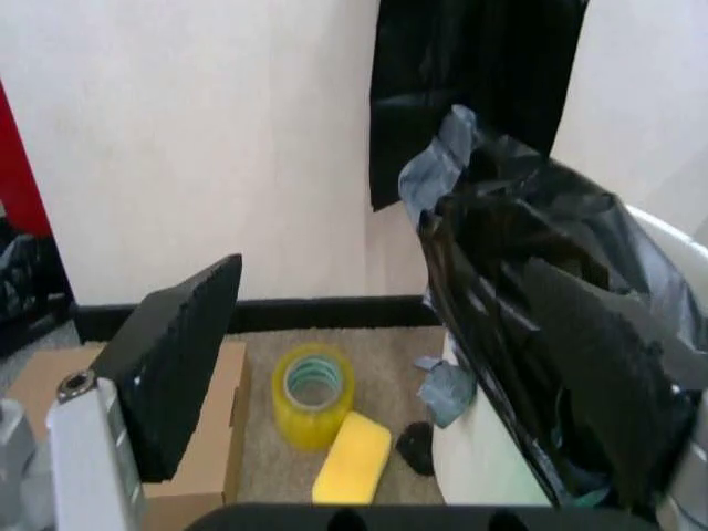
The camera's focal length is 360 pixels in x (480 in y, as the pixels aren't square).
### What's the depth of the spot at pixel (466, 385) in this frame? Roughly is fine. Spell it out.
thirty-five centimetres

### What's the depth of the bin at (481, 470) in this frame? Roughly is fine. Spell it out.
thirty-six centimetres

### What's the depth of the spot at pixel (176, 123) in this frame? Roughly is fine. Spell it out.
fifty centimetres

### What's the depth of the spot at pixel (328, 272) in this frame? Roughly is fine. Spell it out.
sixty-two centimetres

